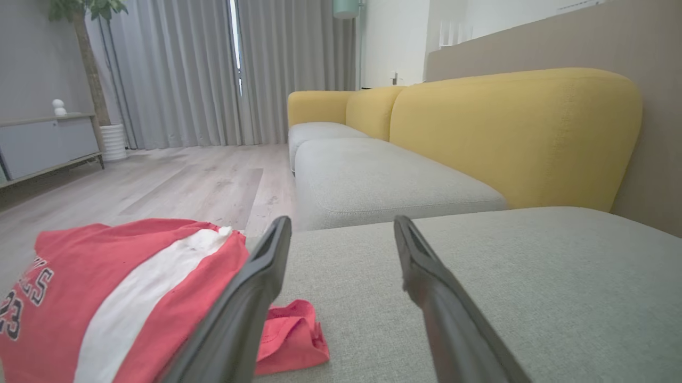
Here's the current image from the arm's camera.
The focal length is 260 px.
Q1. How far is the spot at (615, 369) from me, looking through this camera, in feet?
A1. around 0.7 ft

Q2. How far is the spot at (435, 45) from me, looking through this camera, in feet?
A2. around 5.6 ft

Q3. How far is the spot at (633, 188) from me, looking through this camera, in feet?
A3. around 2.3 ft

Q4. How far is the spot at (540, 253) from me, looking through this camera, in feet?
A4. around 1.2 ft

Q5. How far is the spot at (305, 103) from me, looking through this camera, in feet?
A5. around 8.7 ft

